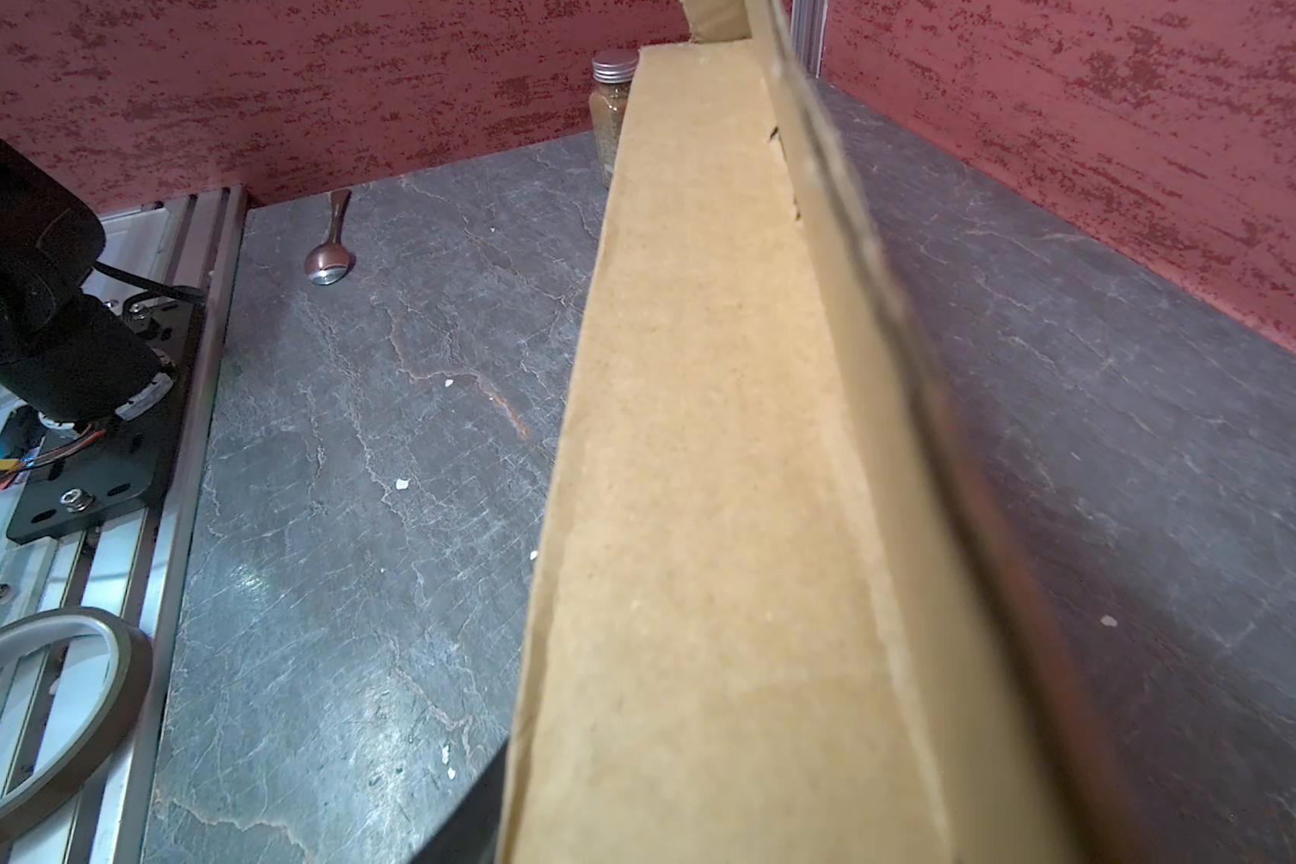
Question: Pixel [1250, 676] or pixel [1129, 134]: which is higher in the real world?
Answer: pixel [1129, 134]

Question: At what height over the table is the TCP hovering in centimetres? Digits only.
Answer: 16.8

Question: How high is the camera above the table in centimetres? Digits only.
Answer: 27.1

